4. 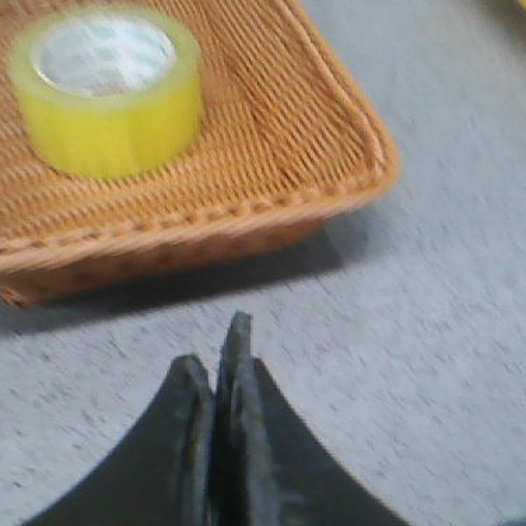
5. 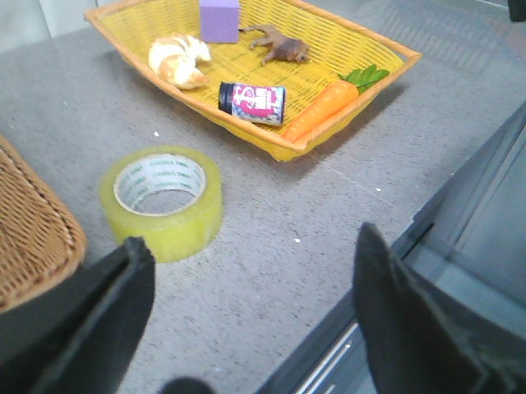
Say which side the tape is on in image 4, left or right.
Left.
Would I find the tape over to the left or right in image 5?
Left.
